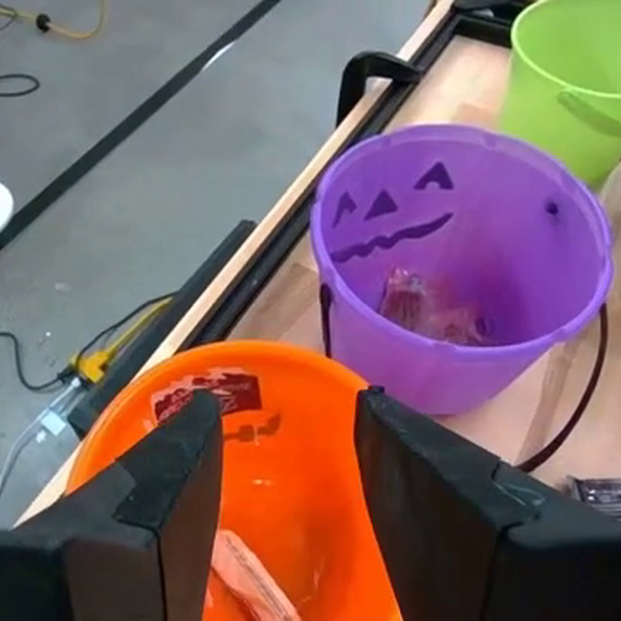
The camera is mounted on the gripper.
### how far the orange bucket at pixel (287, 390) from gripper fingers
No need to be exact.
About 21 cm.

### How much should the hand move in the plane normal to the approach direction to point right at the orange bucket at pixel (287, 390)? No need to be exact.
Right: 2 cm / down: 9 cm.

